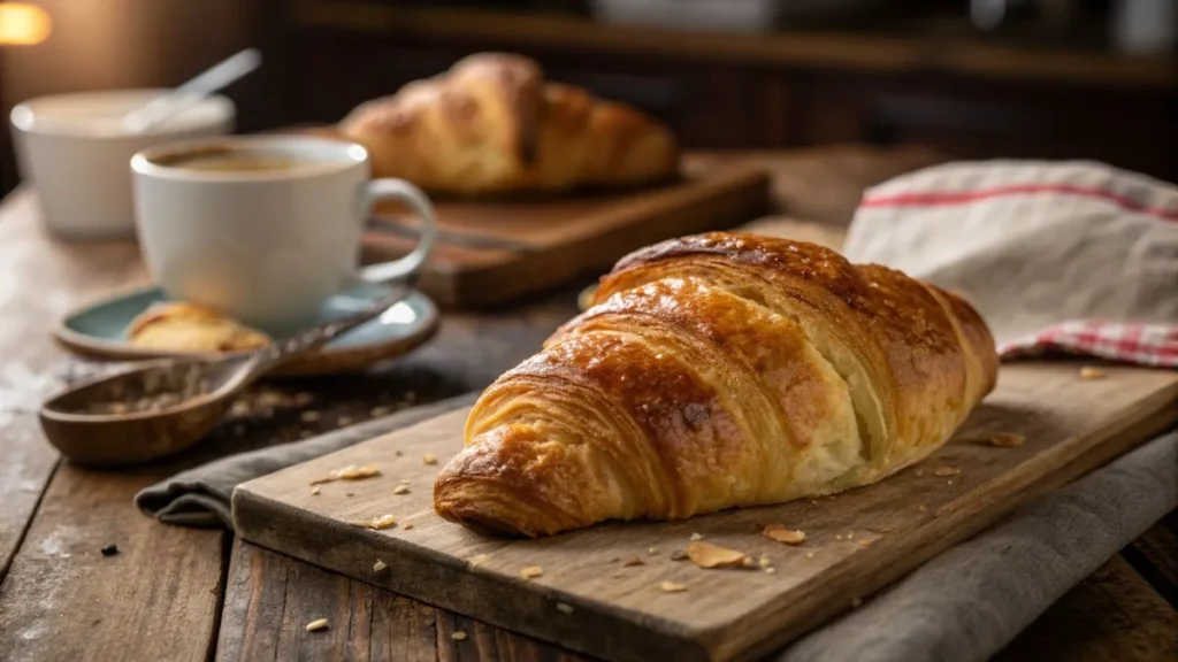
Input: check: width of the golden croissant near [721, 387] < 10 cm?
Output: Yep.
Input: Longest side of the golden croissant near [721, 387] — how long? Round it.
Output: 16 cm.
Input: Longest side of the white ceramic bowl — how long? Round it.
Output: 10 cm.
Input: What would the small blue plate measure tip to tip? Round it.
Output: 14 cm.
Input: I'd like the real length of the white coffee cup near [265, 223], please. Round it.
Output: 11 cm.
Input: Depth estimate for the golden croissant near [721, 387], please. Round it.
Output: 65 cm.
